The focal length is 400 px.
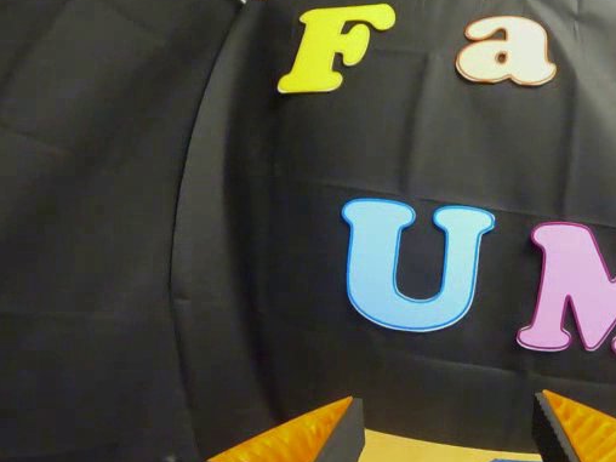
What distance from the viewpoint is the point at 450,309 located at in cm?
75.3

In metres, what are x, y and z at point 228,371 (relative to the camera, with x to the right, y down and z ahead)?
(-0.243, 0.421, 0.992)

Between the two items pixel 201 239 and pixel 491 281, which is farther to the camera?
pixel 201 239

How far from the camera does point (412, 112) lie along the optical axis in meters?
0.814

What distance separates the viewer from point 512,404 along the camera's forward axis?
69.0cm

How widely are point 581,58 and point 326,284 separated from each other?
0.840m

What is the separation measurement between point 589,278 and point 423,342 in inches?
15.36

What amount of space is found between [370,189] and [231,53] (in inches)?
26.14

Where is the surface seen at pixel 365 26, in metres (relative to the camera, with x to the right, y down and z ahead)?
(0.105, -0.607, 0.886)

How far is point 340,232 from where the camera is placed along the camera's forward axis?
0.876 meters

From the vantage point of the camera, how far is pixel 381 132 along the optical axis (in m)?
0.843

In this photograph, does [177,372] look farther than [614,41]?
Yes

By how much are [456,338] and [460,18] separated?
2.890 ft

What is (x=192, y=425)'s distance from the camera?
3.150 feet

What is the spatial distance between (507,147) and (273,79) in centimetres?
65.6

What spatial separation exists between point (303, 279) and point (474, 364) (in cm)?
44.9

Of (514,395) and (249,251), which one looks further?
(249,251)

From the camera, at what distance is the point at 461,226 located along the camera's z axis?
74.9cm

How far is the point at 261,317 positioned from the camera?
990 mm

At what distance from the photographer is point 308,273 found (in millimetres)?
913

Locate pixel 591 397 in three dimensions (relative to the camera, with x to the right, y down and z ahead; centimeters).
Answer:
(57.2, 42.4, 59.7)
